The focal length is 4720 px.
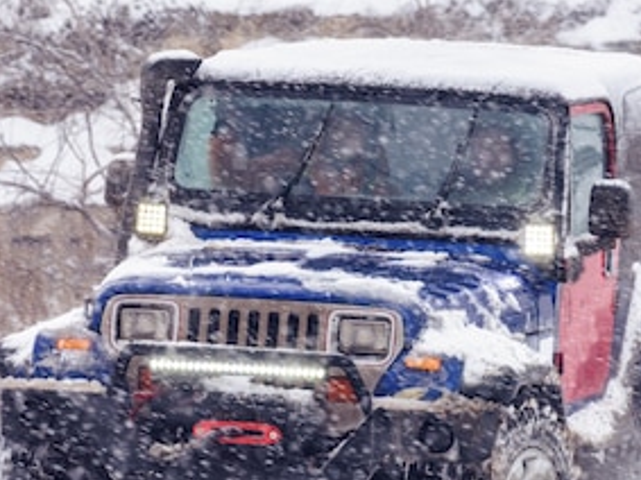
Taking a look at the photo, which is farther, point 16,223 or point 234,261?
point 16,223

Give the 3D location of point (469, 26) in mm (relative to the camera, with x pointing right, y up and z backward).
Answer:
(1725, 2470, -54594)

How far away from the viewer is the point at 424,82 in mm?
19323

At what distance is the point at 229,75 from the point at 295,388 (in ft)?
10.9

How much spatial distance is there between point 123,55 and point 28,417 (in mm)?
35373

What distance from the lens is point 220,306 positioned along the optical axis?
55.7 feet

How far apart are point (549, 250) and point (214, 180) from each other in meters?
1.64

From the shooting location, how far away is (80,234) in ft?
166

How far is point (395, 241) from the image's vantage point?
18924 mm

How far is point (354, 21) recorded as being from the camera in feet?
180

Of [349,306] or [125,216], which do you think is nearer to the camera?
[349,306]

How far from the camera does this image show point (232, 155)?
19626 millimetres

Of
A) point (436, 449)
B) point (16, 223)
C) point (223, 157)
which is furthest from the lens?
point (16, 223)

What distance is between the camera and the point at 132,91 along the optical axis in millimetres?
52722

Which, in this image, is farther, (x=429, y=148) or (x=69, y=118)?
(x=69, y=118)

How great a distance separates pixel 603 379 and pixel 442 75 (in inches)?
85.0

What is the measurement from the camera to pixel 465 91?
19250mm

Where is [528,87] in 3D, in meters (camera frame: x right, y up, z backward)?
(0.85, 0.62, -19.27)

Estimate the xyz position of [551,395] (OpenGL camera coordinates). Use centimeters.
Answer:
(88, -59, -1800)

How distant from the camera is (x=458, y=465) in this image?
16.8 m

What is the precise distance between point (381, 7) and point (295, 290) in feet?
125

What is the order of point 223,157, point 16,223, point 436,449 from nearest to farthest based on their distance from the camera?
1. point 436,449
2. point 223,157
3. point 16,223

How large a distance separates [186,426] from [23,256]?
33.8 m
